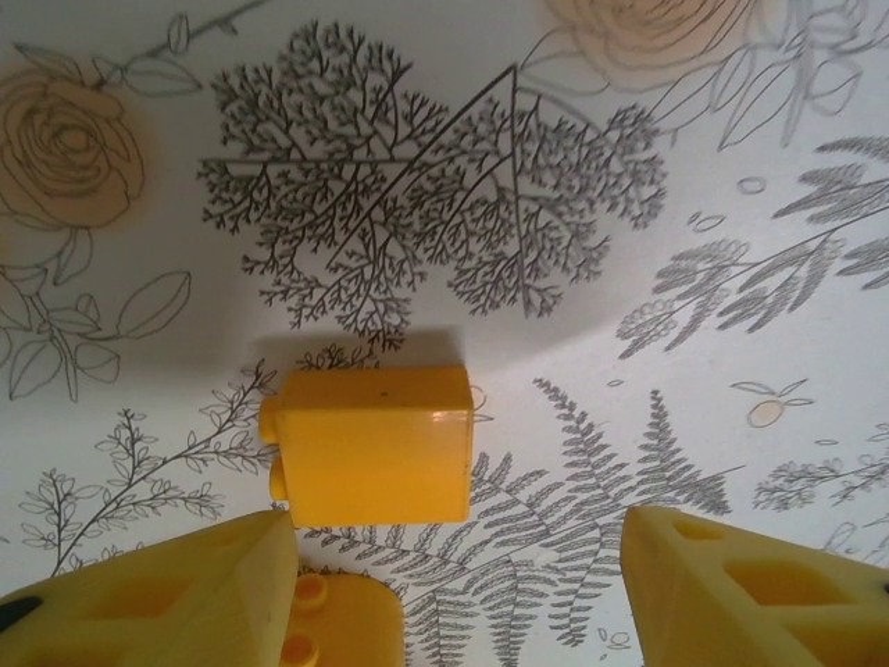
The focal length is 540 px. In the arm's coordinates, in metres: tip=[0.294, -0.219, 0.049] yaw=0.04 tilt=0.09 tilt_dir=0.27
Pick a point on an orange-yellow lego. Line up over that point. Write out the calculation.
Orange-yellow lego: pixel (375, 441)
Where the gripper would land: (450, 463)
Error right in the picture ~ -0.015 m
Error up in the picture ~ 0.007 m
Picture right, in the arm's axes = (cos(yaw), sin(yaw)) = (cos(0.04), sin(0.04)) = (0.999, 0.040)
Picture up, in the arm's axes = (-sin(yaw), cos(yaw)) = (-0.040, 0.999)
Move = error right * picture right + error up * picture up = -0.015 * (0.999, 0.040) + 0.007 * (-0.040, 0.999) = (-0.015, 0.006) m
New position = tip + move = (0.294, -0.219) + (-0.015, 0.006) = (0.279, -0.213) m
Distance to move = sqrt((-0.015)**2 + 0.006**2) = 0.016 m
Already lined up (within 0.02 m)? 0.016 < 0.02, so yes
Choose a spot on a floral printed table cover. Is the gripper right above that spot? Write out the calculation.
Floral printed table cover: pixel (613, 204)
Where the gripper would land: (450, 463)
Error right in the picture ~ 0.034 m
Error up in the picture ~ 0.049 m
Picture right, in the arm's axes = (cos(yaw), sin(yaw)) = (cos(0.04), sin(0.04)) = (0.999, 0.040)
Picture up, in the arm's axes = (-sin(yaw), cos(yaw)) = (-0.040, 0.999)
Move = error right * picture right + error up * picture up = 0.034 * (0.999, 0.040) + 0.049 * (-0.040, 0.999) = (0.032, 0.050) m
New position = tip + move = (0.294, -0.219) + (0.032, 0.050) = (0.326, -0.169) m
Distance to move = sqrt(0.032**2 + 0.050**2) = 0.059 m
Lined up (within 0.02 m)? 0.059 >= 0.02, so no
